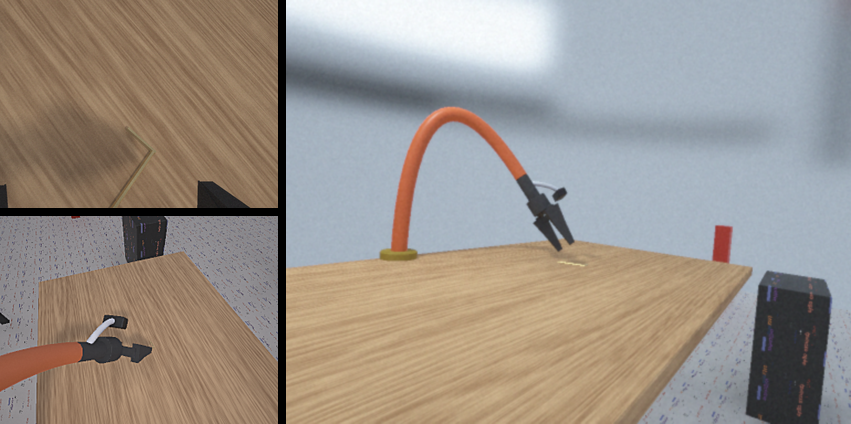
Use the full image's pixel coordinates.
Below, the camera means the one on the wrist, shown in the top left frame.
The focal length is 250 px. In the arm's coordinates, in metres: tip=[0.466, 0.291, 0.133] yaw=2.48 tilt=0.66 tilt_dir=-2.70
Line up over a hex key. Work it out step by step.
Hex key: pixel (138, 170)
Where the gripper would land if it went straight down: (85, 202)
Offset right in the picture ~ 0.041 m
Offset up in the picture ~ 0.023 m
Picture right, in the arm's axes = (cos(yaw), sin(yaw)) = (cos(2.48), sin(2.48)) = (-0.789, 0.614)
Picture up, in the arm's axes = (-sin(yaw), cos(yaw)) = (-0.614, -0.789)
Move = offset right * picture right + offset up * picture up = 0.041 * (-0.789, 0.614) + 0.023 * (-0.614, -0.789) = (-0.046, 0.007) m
Goal = tip + move = (0.466, 0.291) + (-0.046, 0.007) = (0.420, 0.298) m
Distance to move = sqrt((-0.046)**2 + 0.007**2) = 0.047 m
Already lined up (within 0.02 m)? 0.047 >= 0.02, so no
